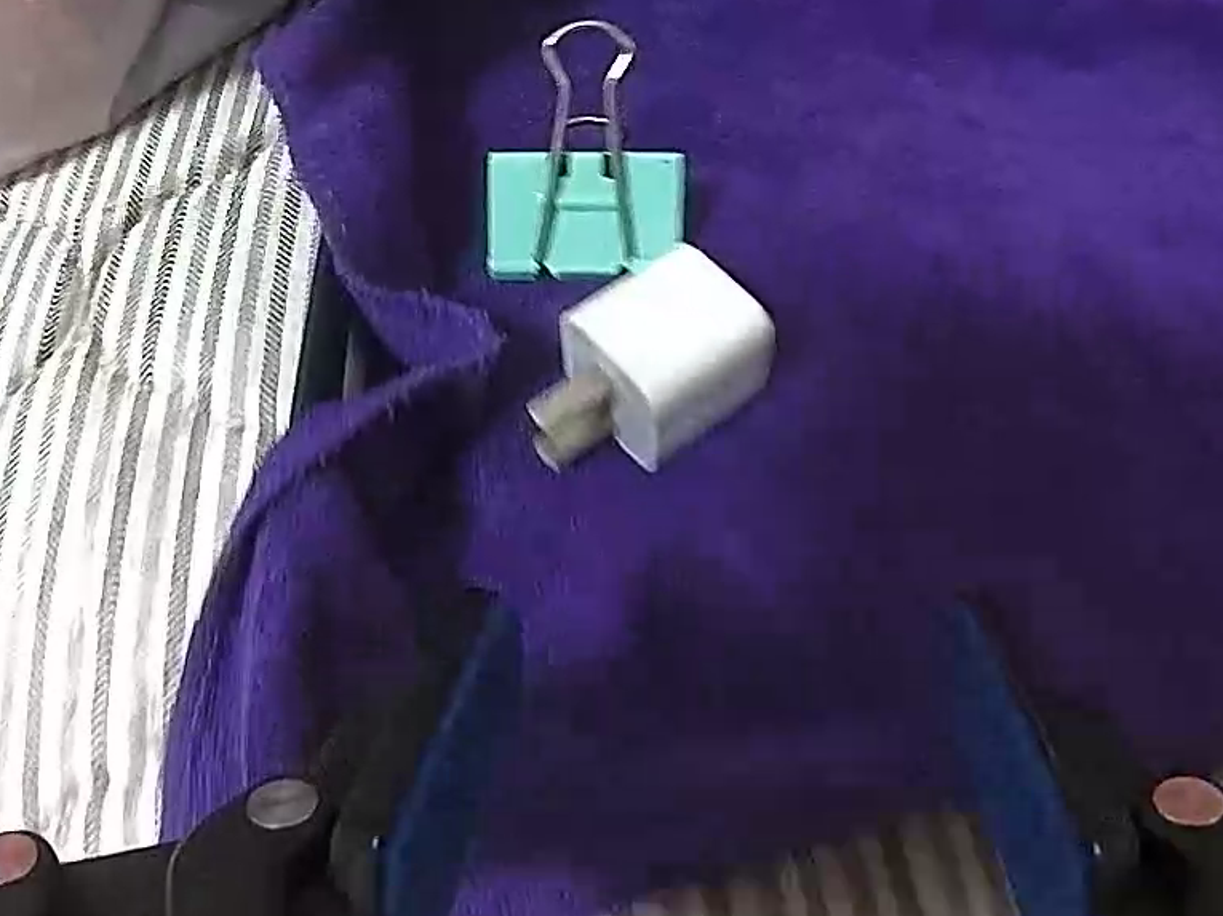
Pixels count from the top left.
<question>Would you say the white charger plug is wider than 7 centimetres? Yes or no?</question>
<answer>no</answer>
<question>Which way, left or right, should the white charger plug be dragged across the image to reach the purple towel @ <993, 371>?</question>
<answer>right</answer>
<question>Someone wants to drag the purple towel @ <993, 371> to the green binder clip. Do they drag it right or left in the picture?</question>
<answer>left</answer>
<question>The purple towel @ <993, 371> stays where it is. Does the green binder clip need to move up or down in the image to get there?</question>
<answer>down</answer>
